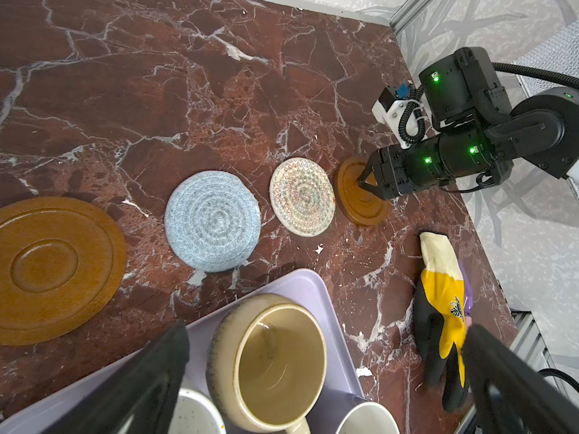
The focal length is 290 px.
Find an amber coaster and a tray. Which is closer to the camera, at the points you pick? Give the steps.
Amber coaster: pixel (34, 269), depth ≈ 23.3 cm
Tray: pixel (302, 286), depth ≈ 36.0 cm
Compare the depths: 23.3 < 36.0
Closer: amber coaster
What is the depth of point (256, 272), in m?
0.34
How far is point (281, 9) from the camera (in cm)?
50.3
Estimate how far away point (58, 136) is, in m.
0.27
